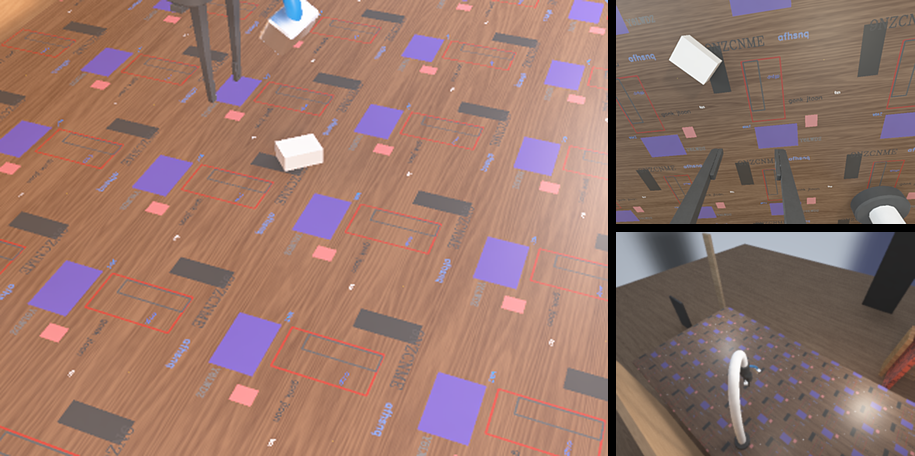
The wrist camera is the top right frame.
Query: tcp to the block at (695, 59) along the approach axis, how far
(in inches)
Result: 3.7in
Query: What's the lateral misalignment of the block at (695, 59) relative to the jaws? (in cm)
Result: left 6.3cm
